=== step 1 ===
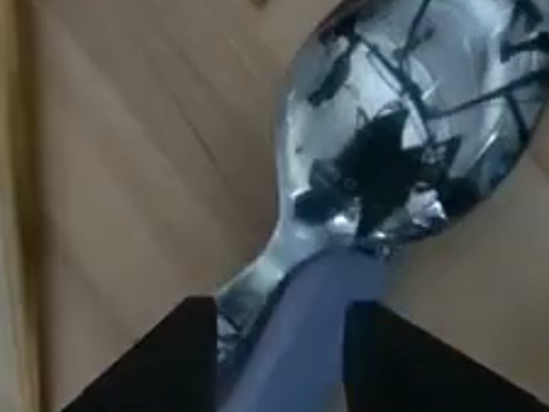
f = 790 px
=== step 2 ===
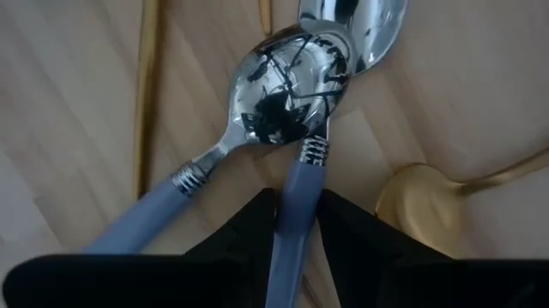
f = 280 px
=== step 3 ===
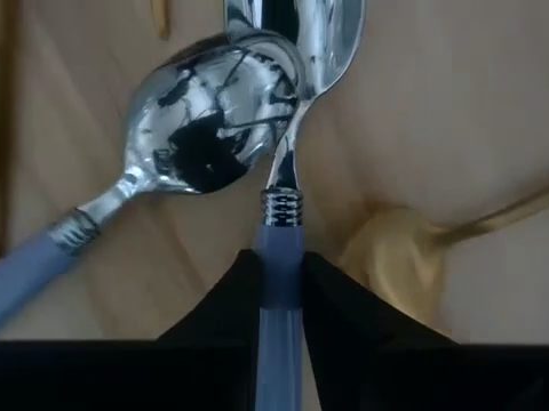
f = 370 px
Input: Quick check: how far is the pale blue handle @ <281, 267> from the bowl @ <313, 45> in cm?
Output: 5.7 cm
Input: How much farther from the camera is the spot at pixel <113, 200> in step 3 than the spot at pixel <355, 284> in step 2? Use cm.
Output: 2.6 cm
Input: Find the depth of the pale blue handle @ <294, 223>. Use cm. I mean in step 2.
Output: 10.0 cm
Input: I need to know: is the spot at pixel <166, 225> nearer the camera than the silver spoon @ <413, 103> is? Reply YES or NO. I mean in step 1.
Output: NO
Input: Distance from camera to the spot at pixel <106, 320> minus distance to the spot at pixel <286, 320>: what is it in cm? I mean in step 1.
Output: 2.1 cm
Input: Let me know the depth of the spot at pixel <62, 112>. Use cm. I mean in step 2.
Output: 10.8 cm
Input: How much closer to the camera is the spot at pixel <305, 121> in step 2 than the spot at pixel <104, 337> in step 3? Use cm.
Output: 2.3 cm
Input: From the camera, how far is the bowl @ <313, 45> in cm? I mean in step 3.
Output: 9.4 cm
